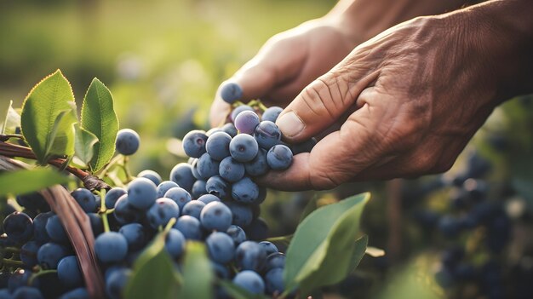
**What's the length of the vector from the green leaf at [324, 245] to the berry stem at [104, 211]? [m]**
0.134 m

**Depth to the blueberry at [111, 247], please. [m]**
0.396 m

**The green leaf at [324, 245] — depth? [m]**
0.378 m

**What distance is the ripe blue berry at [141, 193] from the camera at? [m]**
0.417 m

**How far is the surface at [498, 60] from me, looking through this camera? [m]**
0.604 m

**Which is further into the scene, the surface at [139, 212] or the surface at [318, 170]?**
the surface at [318, 170]

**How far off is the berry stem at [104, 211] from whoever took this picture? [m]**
0.427 m

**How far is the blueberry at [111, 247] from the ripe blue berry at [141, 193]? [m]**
0.037 m

